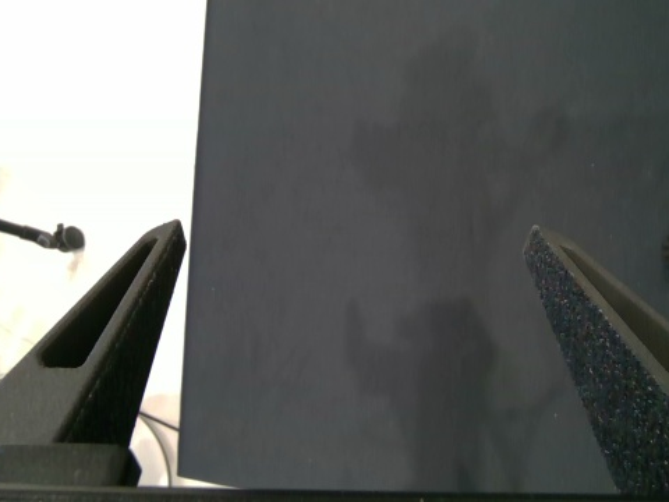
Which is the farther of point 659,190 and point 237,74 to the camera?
point 237,74

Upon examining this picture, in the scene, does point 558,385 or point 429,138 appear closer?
point 558,385

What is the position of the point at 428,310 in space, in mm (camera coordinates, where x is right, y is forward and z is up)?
(85, 417, -54)

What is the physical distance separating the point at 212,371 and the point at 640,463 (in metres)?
0.426

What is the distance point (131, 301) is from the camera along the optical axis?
0.286 ft

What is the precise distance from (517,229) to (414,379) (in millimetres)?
163

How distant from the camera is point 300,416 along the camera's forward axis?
435mm

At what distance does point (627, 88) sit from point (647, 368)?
403mm

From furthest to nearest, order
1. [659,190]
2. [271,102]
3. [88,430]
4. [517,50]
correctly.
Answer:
[271,102]
[517,50]
[659,190]
[88,430]

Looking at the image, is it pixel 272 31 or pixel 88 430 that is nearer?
pixel 88 430

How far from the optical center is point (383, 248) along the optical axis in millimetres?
430

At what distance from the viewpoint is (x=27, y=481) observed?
0.191ft

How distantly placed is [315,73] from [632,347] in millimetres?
430

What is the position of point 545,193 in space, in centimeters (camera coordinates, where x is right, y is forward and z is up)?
(18.4, 40.1, 5.1)

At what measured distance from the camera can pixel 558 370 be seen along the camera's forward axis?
0.388m

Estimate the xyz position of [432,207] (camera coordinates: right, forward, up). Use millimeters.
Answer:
(90, 423, 41)

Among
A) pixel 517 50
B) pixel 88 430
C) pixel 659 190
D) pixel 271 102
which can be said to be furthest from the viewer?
pixel 271 102

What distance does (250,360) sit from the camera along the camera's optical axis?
450 mm

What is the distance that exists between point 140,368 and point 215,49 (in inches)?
18.64

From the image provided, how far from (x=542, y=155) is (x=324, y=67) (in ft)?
0.738

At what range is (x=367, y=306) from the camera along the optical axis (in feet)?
1.410

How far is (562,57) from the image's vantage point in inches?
15.99

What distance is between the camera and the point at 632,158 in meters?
0.388
